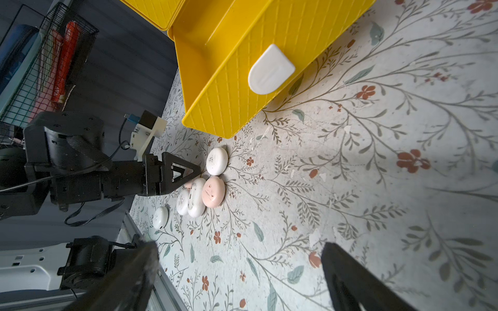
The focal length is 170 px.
Relative to where the hand is now, is the pulled-out lowest yellow plastic drawer seen at (222, 34) left or right?
(A) left (B) right
-> A
Along the line the hand is pointing, how far ahead of the fingertips does the pulled-out lowest yellow plastic drawer seen at (222, 34) lie?
(A) 176.5 cm (B) 94.5 cm (C) 27.1 cm (D) 50.6 cm
-> C
In the eye-in-hand camera, how far vertically is the pulled-out lowest yellow plastic drawer seen at (222, 34) from the gripper's approach line?
(A) up: 12.1 cm (B) down: 12.1 cm
-> A
